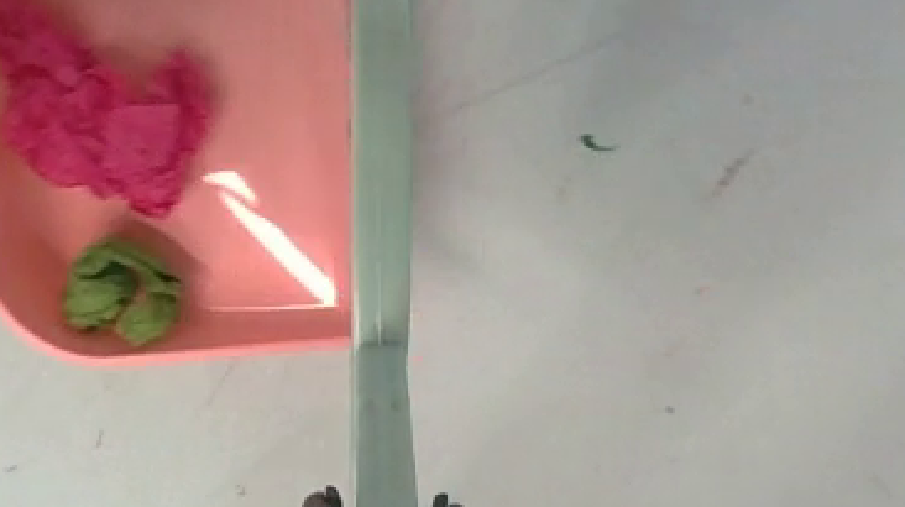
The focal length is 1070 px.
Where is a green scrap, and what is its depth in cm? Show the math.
Pixel: (122, 295)
Edges: (70, 276), (180, 308)
Size in pixels = √((180 - 70)² + (308 - 276)²) = 115 px
True size ≈ 3.7 cm
Distance from the camera = focal length · true size / size in pixels = 1070 · 3.7 / 115 = 34.4 cm
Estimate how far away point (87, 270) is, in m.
0.346
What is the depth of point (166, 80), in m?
0.338
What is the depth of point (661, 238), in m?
0.367
